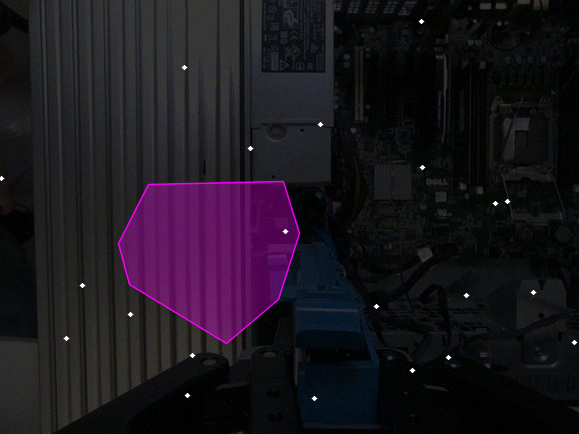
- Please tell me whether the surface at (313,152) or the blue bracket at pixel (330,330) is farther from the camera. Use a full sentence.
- Of the surface at (313,152) and the blue bracket at pixel (330,330), the camera is farther from the surface at (313,152).
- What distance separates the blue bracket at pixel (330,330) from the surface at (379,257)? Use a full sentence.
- From the blue bracket at pixel (330,330) to the surface at (379,257) it is 332 mm.
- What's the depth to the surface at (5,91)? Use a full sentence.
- Looking through the camera, the surface at (5,91) is about 473 mm away.
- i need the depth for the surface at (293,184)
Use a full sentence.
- The camera is separated from the surface at (293,184) by 309 mm.
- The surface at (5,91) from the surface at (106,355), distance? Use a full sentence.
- Measured point to point, the surface at (5,91) and the surface at (106,355) are 377 mm apart.
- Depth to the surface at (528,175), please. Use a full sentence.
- The surface at (528,175) is at a depth of 412 mm.
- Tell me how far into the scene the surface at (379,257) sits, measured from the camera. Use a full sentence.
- The surface at (379,257) sits 426 mm from the camera.
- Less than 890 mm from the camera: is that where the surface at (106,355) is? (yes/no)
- Yes.
